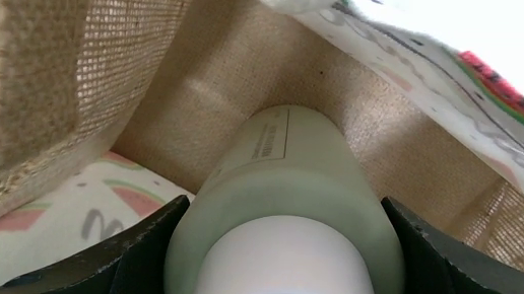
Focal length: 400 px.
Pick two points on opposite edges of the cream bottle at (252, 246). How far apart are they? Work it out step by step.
Physical size ~ 6.4 cm
Edge pixels: (170, 246), (399, 246)
Apparent size = 399 - 170 = 229 px
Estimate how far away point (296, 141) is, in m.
0.148
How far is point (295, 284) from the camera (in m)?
0.086
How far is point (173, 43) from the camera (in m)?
0.207
